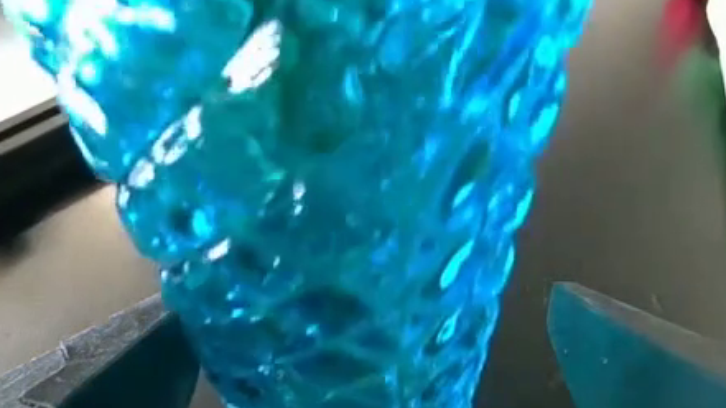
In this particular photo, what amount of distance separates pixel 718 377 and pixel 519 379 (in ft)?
0.218

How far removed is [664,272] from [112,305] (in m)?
0.157

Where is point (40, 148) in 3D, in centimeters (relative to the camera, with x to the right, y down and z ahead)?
(-11.2, -1.9, 18.0)

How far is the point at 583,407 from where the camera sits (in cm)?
9.5

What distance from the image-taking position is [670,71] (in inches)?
8.53

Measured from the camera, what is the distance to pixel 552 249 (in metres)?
0.159

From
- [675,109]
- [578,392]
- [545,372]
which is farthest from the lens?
[675,109]

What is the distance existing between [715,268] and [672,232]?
0.59 inches

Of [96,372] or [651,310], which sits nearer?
[96,372]

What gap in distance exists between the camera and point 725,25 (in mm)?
205

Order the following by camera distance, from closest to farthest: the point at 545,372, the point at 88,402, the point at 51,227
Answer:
the point at 88,402
the point at 545,372
the point at 51,227

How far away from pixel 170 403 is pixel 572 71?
19.8cm

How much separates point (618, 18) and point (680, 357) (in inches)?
8.42

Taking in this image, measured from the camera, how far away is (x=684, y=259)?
15.4cm

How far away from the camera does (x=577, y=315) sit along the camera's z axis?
3.82 inches

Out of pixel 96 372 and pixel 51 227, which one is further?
pixel 51 227

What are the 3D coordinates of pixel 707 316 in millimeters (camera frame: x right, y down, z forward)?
(89, 29, 142)

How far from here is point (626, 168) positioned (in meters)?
0.181

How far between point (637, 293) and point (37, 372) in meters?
0.142

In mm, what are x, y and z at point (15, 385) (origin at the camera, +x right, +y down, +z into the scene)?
(-41, 22, 60)

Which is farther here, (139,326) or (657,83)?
(657,83)

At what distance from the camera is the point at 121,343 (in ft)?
0.237

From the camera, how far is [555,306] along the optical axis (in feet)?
0.347
